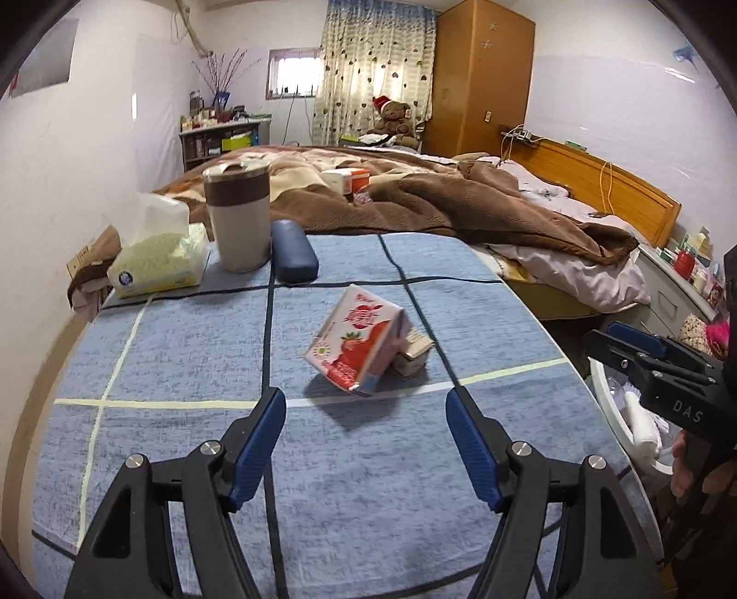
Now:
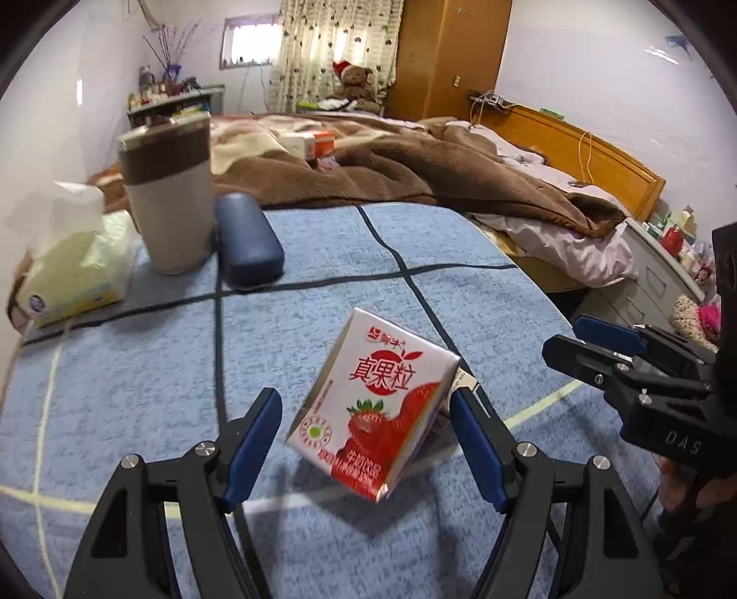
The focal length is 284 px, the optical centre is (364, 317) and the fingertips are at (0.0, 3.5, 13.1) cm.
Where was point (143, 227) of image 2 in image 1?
[219, 238]
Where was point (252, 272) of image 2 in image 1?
[295, 274]
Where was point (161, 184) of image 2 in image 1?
[235, 209]
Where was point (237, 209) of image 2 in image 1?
[286, 231]
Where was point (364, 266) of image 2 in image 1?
[374, 275]
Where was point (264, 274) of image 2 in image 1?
[303, 276]
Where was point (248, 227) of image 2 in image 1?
[293, 245]
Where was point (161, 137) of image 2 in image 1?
[236, 177]
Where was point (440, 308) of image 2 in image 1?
[425, 305]
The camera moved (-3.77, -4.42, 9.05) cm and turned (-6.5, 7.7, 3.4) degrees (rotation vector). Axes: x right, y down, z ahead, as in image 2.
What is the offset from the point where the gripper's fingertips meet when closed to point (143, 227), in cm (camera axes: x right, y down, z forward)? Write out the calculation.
In image 1: (219, 238)
Lens distortion: too large to triangulate
Estimated depth ≈ 17.4 cm
Right of the camera ≈ -18.3 cm
Down from the camera ≈ -7.5 cm
Offset = (right, down, depth) − fingertips = (-18.3, -7.5, 17.4) − (0.0, 3.5, 13.1) = (-18.3, -11.0, 4.3) cm
If I closed now, would that point be between the fingertips? no
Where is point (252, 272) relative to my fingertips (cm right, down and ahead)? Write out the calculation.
In image 1: (295, 274)
Lens distortion: small
Without the rotation = (295, 274) rotated by (6.5, -7.7, -3.4) degrees = (247, 243)
Shift in y = 243 − 272 = -29 px
Pixels from centre = 243 − 317 = -74 px
Depth = (focal length × move down − pixels from centre × move ahead) / shift = (284 × (-4.42) − (-74) × 9.05) / (-29) = (-1255.28 − (-669.7)) / (-29) = -585.58 / (-29) = 20.2 cm
Right of the camera ≈ -8.5 cm
Down from the camera ≈ -3.5 cm
Offset = (right, down, depth) − fingertips = (-8.5, -3.5, 20.2) − (0.0, 3.5, 13.1) = (-8.5, -7.0, 7.1) cm
If I closed now, would that point be between the fingertips? no
